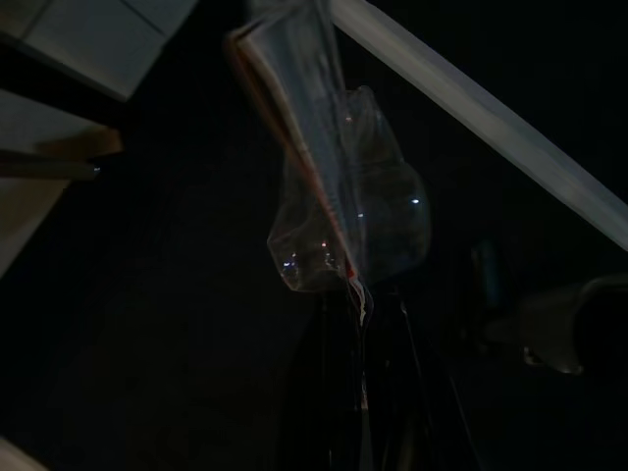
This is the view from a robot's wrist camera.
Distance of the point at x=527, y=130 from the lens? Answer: 0.601 meters
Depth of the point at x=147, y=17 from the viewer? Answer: 0.637 meters
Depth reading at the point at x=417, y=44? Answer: 0.607 meters
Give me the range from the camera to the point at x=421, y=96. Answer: 0.612 meters
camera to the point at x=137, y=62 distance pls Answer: 0.641 meters
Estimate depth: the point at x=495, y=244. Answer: 0.607 meters
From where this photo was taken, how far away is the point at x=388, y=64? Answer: 0.613 meters
